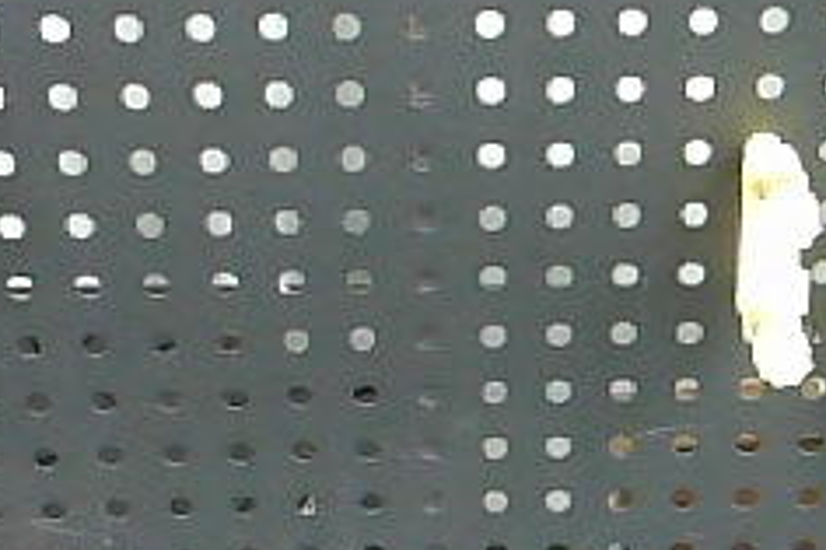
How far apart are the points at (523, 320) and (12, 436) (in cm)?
12.9
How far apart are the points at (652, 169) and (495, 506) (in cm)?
9.9
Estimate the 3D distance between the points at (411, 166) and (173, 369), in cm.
7.8
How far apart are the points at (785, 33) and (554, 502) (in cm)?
13.3
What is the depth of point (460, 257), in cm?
40.7
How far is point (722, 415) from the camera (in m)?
0.427
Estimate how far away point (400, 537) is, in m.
0.440
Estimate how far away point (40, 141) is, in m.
0.387
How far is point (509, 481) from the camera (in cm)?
43.3
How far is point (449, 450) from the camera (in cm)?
43.0
